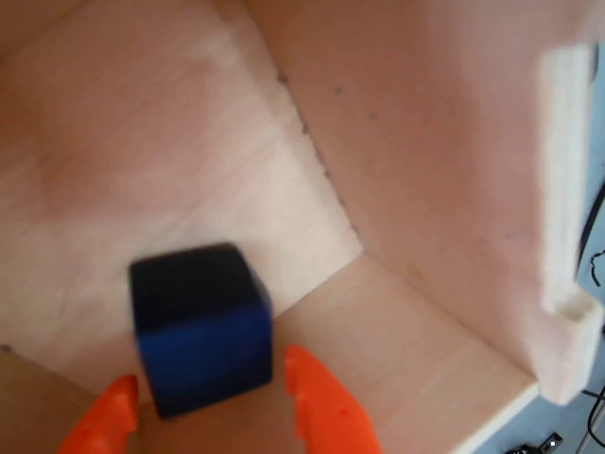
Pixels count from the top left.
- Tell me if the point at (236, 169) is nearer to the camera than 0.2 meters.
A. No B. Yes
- B.
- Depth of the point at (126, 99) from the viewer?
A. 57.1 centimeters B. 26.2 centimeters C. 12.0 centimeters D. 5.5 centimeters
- C.
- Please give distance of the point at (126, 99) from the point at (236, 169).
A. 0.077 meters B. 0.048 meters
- B.
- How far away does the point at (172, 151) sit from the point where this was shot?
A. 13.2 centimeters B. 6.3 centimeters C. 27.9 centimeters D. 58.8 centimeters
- A.
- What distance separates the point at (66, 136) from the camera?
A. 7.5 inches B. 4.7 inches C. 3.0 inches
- B.
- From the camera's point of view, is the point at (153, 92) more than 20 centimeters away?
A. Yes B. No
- B.
